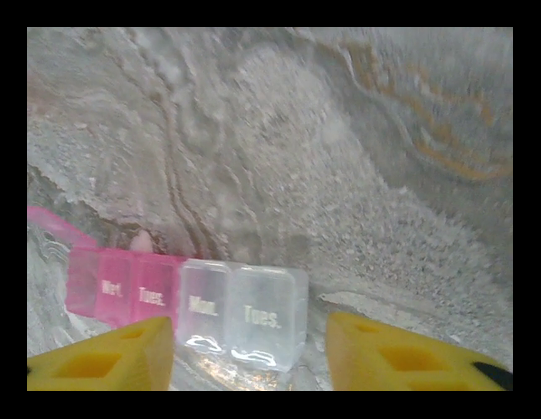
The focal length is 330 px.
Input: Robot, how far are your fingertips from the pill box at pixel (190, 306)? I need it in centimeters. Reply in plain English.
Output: The separation between the fingertips and the pill box at pixel (190, 306) measures 6 centimetres.
